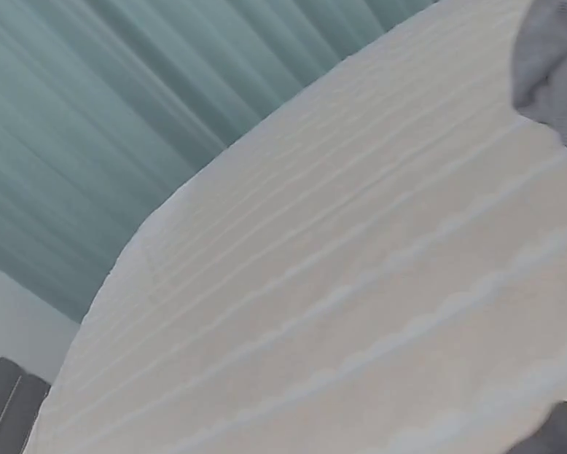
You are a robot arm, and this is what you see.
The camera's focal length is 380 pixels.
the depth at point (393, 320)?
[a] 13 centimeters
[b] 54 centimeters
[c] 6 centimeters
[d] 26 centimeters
[d]
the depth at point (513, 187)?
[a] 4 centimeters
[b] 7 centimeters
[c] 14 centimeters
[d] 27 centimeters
[d]
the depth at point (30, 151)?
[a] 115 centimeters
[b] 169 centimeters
[b]
